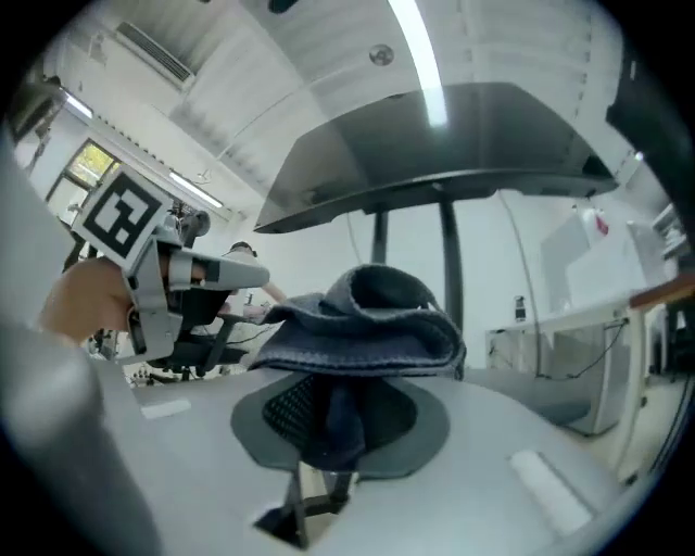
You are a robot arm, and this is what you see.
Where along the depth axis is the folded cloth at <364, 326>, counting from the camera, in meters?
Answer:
Approximately 0.090 m.
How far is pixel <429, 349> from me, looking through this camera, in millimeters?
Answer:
Around 88 mm.
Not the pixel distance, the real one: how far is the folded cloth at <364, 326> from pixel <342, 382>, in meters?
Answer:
It's about 0.041 m.
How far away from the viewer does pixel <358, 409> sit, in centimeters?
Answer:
I'd say 9.1 cm.
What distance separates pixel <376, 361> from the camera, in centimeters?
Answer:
Close to 7.5 cm.
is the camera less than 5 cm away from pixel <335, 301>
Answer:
no
